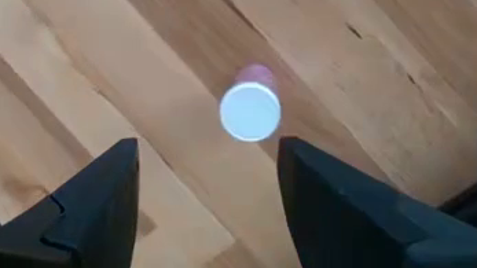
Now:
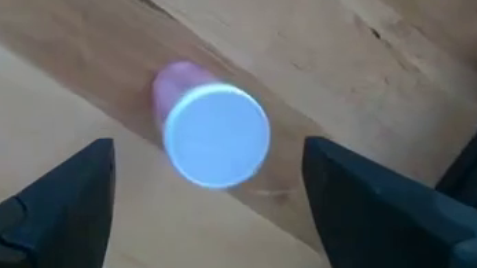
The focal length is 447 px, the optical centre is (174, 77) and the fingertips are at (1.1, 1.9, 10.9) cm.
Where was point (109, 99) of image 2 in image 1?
[209, 78]
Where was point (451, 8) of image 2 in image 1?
out of view
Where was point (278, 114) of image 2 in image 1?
[321, 117]
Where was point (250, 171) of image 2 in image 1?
[265, 135]
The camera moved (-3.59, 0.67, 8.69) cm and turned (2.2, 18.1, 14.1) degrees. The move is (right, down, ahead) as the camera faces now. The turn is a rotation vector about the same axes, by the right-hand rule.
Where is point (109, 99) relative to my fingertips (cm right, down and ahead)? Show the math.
In image 1: (209, 78)
Lens distortion: small
With the camera's turn undone = (209, 78) rotated by (-2.2, -18.1, -14.1) degrees = (68, 104)
Parallax in x = 68 - 109 = -41 px
Pixels from centre = 68 - 174 = -106 px
Depth = (focal length * move right - pixels from centre * move ahead) / parallax = (447 * (-3.59) - (-106) * 8.69) / (-41) = (-1604.73 - (-921.14)) / (-41) = -683.59 / (-41) = 16.7 cm
Right of the camera = (x - centre x) * depth / focal length = (109 - 174) * 16.7 / 447 = -2.4 cm
Down from the camera = (y - centre y) * depth / focal length = (99 - 77) * 16.7 / 447 = 0.8 cm
From the fingertips = (right, down, depth) - fingertips = (-2.4, 0.8, 16.7) - (1.1, 1.9, 10.9) = (-3.5, -1.1, 5.8) cm
Would closing now pinch that exact spot? no
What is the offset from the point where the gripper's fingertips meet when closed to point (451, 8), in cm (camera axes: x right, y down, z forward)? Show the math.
In image 1: out of view, so can't triangulate
Depth by eye: about 18.3 cm
Right of the camera: about 11.5 cm
Down from the camera: about -2.9 cm
From the fingertips = (right, down, depth) - fingertips = (11.5, -2.9, 18.3) - (1.1, 1.9, 10.9) = (10.4, -4.8, 7.4) cm
Would closing now pinch that exact spot? no
